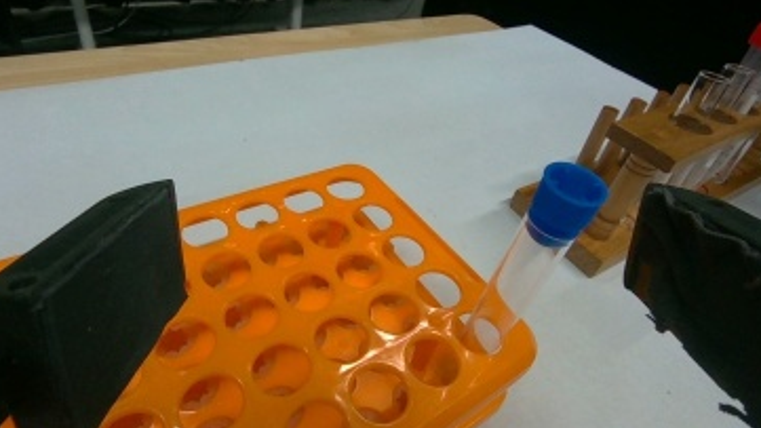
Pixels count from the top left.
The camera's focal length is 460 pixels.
Input: what sideways direction should the wooden rack seen at x=644, y=144 move in to be centred in the image horizontally?
Output: left
Input: i want the wooden rack seen at x=644, y=144 where the blue cap seen at x=572, y=190 is. how far left/right, up/down and forward/back in camera terms?
Output: left by 83 mm, then down by 20 mm, then back by 104 mm
Input: Robot gripper fingers open to 30 mm: is the blue cap seen at x=572, y=190 narrow enough to fit between them?
Output: yes
